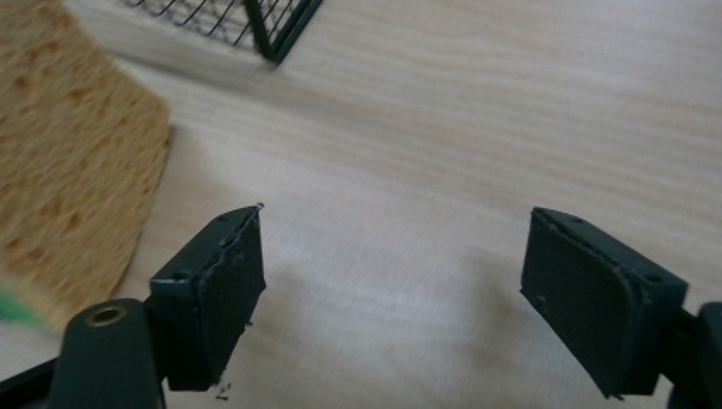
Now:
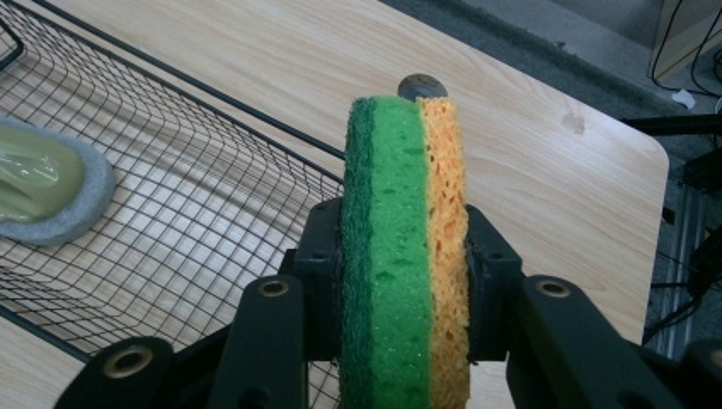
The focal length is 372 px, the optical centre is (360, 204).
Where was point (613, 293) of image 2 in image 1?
out of view
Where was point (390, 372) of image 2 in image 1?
moved
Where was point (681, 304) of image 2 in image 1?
out of view
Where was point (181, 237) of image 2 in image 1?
out of view
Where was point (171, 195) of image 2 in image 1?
out of view
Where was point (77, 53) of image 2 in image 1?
out of view
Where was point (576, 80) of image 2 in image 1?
out of view
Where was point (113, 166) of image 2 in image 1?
out of view
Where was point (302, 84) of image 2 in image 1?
out of view
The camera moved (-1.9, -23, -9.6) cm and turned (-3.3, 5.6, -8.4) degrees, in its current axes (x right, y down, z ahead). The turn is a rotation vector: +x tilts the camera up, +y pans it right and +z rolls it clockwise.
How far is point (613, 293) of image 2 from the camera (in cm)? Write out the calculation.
Same point in image 1: out of view, so can't triangulate
Estimated depth: about 30.8 cm
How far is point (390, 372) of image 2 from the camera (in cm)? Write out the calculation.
Same point in image 1: it moved, so can't triangulate
Estimated depth: about 6.8 cm
